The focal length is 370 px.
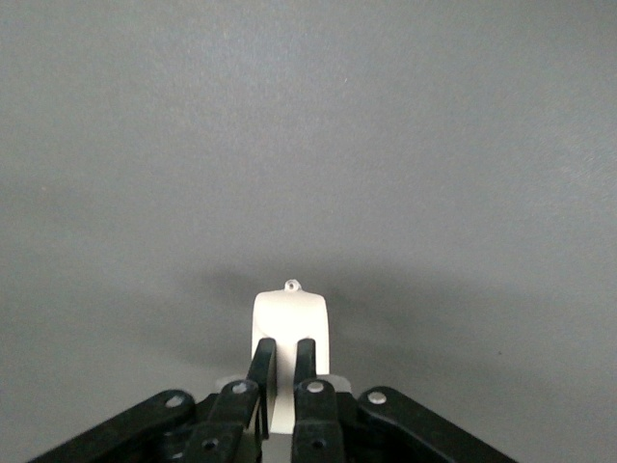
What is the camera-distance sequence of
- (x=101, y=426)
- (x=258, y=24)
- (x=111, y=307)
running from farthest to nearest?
(x=111, y=307) → (x=258, y=24) → (x=101, y=426)

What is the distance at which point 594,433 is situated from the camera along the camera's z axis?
0.248 metres

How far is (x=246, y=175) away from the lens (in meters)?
0.227

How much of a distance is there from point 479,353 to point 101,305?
246 mm

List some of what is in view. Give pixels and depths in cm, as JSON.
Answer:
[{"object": "bun", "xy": [290, 333], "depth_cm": 15.9}]

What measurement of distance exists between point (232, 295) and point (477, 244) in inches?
6.16

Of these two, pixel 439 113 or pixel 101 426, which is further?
pixel 439 113

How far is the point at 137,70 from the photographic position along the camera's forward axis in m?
0.219

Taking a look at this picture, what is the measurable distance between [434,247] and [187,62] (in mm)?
185

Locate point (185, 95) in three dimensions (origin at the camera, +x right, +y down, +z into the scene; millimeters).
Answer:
(-75, -83, 221)

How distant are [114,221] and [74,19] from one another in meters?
0.119

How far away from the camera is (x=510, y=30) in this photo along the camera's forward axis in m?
0.214

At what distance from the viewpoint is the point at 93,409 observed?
0.249m

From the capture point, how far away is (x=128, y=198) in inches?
9.03

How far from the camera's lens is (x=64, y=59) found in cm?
21.9

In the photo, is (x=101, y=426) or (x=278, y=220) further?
(x=278, y=220)

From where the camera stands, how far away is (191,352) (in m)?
0.243

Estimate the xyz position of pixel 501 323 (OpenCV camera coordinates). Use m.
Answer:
(0.122, 0.056, 0.238)
